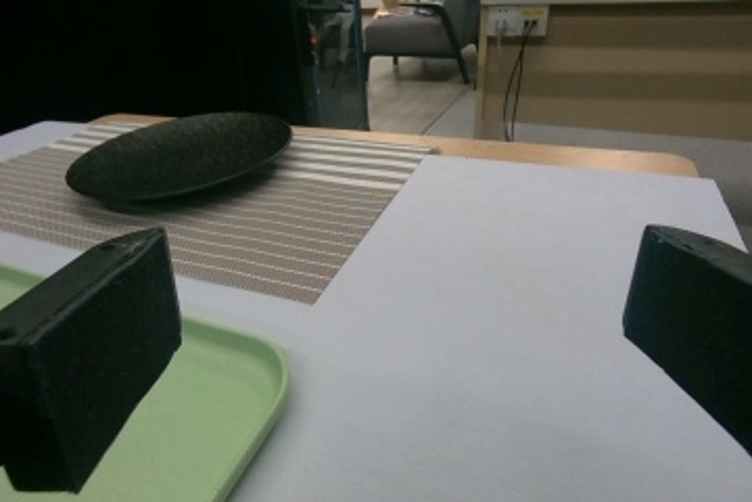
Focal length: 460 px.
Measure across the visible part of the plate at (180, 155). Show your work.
Physical size ≈ 20.2 cm
Edges: (70, 184), (289, 129)
Size in pixels = √((289 − 70)² + (184 − 129)²) = 226 px
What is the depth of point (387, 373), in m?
0.221
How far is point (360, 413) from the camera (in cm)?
20.4
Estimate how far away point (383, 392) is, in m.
0.213
